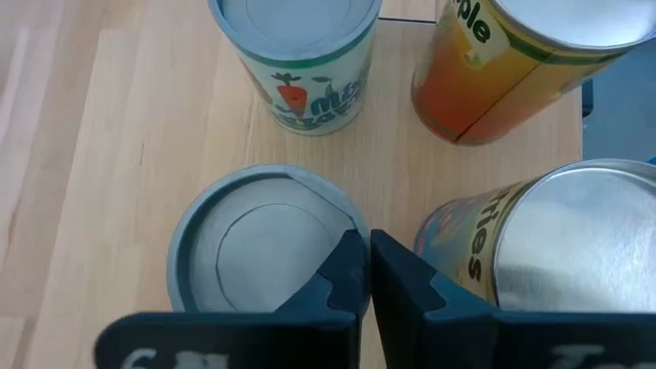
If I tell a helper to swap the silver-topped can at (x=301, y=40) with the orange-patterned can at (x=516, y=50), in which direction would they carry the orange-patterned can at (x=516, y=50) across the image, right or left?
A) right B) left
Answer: B) left
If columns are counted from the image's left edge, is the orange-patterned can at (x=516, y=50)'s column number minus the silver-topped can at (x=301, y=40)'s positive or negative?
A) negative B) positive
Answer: B) positive
